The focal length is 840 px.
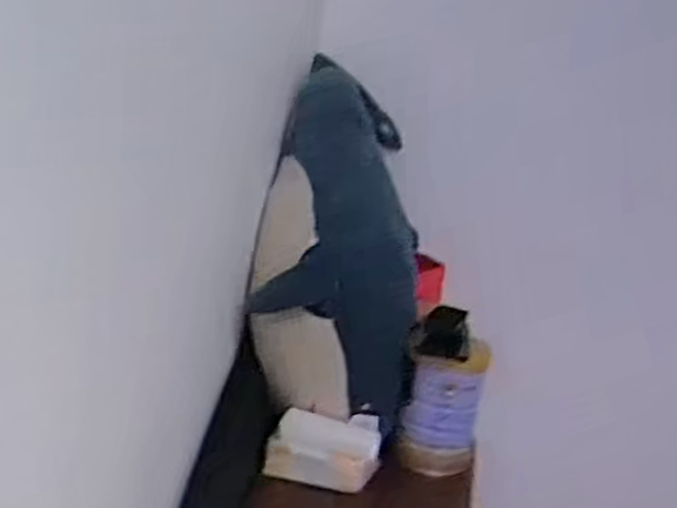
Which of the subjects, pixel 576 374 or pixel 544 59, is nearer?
pixel 576 374

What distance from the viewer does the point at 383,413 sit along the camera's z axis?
3.969ft

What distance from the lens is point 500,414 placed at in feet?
4.08

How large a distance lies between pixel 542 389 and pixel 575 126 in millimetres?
362

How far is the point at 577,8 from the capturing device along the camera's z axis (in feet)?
3.87

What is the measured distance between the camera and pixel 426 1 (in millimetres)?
1586

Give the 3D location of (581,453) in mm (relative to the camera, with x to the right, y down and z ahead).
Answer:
(314, 258, 1082)

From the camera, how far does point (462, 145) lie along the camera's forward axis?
1.42 metres

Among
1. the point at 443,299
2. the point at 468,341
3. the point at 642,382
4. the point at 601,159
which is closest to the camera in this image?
the point at 642,382

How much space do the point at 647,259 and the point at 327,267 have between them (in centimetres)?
48.2

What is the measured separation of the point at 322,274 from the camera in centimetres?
122.4

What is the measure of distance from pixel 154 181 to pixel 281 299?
0.876 ft

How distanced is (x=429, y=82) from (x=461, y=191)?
23.9cm

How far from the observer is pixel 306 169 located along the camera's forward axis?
127.5 cm

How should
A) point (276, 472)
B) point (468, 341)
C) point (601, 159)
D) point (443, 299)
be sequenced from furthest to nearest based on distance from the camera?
point (443, 299), point (468, 341), point (276, 472), point (601, 159)

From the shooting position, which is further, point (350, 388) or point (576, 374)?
point (350, 388)

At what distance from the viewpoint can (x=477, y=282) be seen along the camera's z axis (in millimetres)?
1362

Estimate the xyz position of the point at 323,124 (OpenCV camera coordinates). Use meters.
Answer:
(-0.022, -0.195, 1.256)

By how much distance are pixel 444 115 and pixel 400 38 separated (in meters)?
0.24

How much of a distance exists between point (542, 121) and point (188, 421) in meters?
0.66

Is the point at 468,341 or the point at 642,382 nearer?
the point at 642,382

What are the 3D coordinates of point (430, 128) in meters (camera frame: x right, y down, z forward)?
(0.167, -0.227, 1.520)

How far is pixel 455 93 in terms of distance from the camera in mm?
1462
